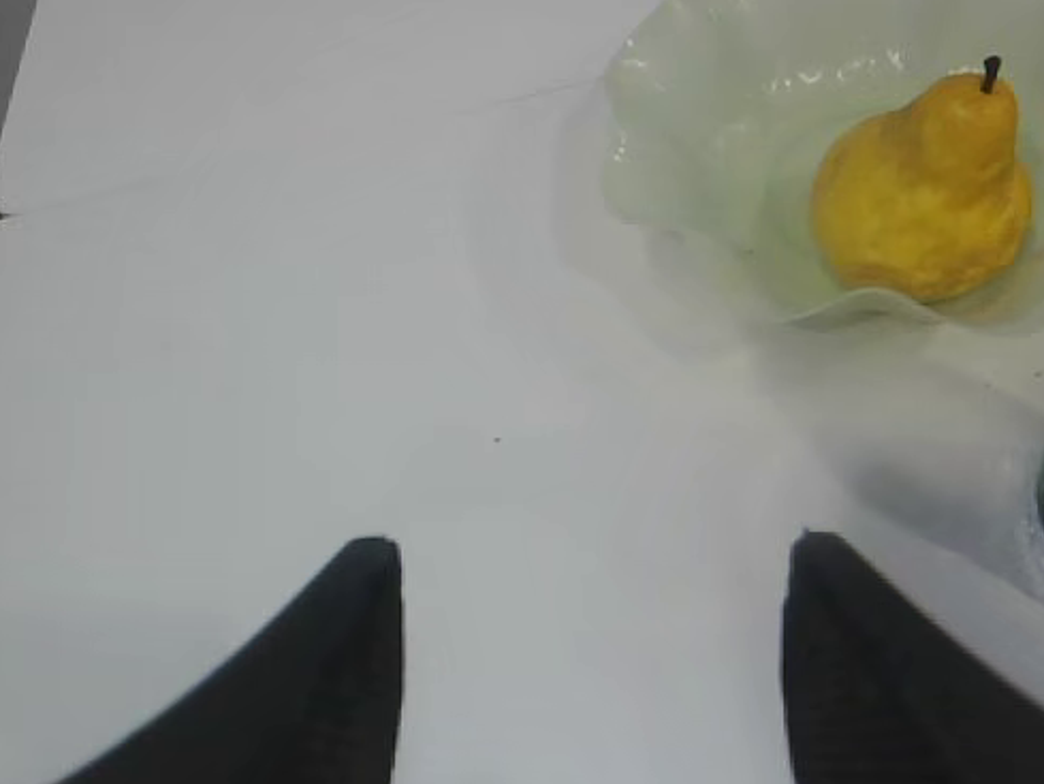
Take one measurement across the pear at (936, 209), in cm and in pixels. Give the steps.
Real span ≈ 6.8 cm
Edge pixels: (888, 112), (976, 288)
Span in the image = √((976 − 888)² + (288 − 112)²) = 197 px
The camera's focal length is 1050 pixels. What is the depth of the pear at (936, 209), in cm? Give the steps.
Distance = focal length × real span ÷ span in the image = 1050 × 6.8 ÷ 197 = 36.2 cm
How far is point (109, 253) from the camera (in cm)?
49.2
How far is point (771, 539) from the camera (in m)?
0.349
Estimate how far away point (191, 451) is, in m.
0.415
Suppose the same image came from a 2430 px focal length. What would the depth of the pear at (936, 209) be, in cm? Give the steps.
Distance = focal length × real span ÷ span in the image = 2430 × 6.8 ÷ 197 = 83.9 cm
